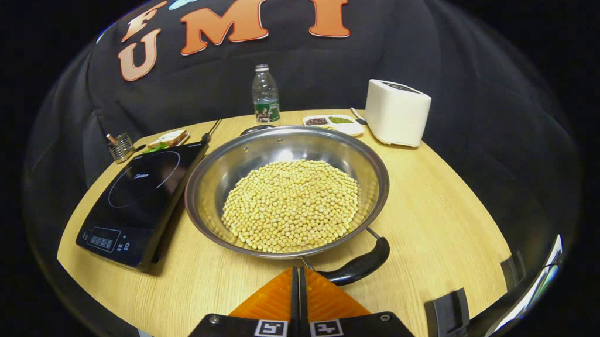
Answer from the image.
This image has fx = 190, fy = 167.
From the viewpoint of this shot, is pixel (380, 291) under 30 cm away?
yes
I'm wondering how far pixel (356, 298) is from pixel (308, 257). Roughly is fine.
The distance is about 8 cm.
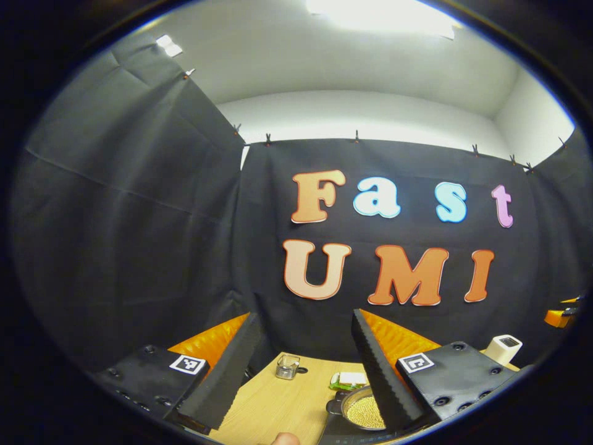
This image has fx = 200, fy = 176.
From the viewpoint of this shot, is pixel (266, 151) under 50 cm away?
no
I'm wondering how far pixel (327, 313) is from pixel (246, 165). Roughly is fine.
The distance is about 102 cm.
